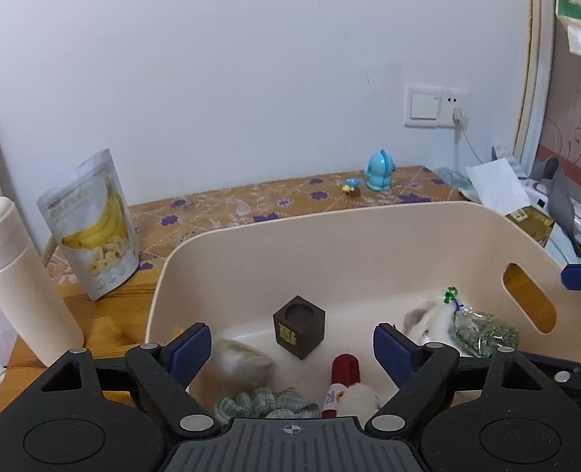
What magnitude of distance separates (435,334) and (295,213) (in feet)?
1.010

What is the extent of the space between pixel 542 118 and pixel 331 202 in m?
0.647

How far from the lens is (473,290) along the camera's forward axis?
0.300 meters

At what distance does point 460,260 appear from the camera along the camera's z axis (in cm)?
30.4

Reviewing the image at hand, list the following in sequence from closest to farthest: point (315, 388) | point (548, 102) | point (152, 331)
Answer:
point (152, 331), point (315, 388), point (548, 102)

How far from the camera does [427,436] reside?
52mm

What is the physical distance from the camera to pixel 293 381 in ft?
0.856

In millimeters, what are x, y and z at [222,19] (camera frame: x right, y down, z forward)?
(-107, -344, 425)

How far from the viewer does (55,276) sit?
0.390 meters

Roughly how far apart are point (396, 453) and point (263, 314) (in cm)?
25.7

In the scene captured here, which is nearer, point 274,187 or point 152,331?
point 152,331

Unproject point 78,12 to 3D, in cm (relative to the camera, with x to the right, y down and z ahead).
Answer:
(-33.4, -35.9, 33.9)

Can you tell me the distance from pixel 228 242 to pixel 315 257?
7.6 cm

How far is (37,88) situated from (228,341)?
51.6 centimetres

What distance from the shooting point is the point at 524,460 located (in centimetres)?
3.8

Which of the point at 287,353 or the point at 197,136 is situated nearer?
the point at 287,353

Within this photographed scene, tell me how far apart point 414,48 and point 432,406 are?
0.646 m

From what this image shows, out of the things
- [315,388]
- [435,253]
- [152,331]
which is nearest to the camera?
[152,331]

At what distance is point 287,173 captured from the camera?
608 millimetres

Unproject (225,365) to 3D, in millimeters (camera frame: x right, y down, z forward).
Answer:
(-55, 108, 254)

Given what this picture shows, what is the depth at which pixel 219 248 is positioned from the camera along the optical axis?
0.253 meters

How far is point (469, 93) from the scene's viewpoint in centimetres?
60.3

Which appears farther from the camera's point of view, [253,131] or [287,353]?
[253,131]
